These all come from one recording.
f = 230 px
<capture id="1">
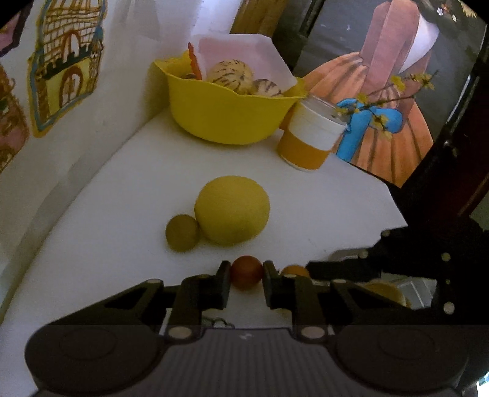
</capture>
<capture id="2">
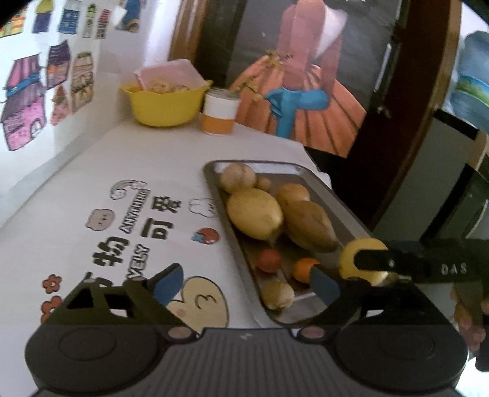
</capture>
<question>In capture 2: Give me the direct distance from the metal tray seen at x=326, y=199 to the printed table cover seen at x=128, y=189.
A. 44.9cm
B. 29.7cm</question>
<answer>B</answer>
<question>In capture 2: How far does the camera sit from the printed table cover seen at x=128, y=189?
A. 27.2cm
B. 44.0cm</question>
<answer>A</answer>
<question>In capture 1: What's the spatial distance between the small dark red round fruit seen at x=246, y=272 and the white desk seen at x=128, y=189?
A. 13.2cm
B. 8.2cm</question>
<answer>A</answer>
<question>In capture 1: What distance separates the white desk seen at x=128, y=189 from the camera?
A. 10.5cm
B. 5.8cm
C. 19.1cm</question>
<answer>C</answer>
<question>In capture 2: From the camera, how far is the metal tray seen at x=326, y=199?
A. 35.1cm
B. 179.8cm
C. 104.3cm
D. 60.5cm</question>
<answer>A</answer>
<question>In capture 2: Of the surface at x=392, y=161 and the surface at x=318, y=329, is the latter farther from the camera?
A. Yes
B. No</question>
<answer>B</answer>
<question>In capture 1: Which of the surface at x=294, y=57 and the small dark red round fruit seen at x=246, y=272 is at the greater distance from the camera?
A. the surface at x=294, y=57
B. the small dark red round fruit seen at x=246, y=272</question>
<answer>A</answer>
